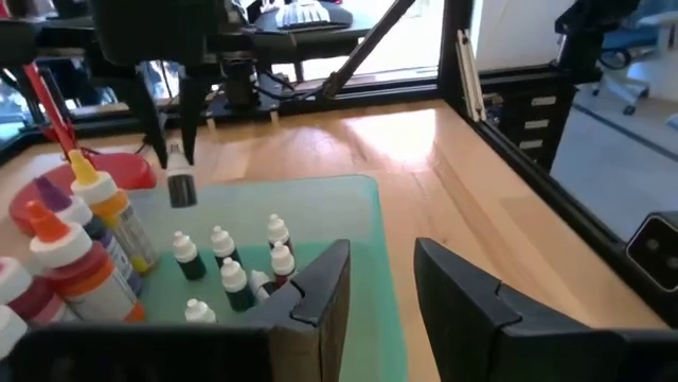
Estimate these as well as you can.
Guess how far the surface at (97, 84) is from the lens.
21.2 centimeters

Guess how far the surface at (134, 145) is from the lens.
53.8 centimeters

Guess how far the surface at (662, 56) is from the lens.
224.1 centimeters

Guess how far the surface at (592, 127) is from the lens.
218.9 centimeters

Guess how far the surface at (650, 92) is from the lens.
237.2 centimeters

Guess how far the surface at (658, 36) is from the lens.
214.8 centimeters

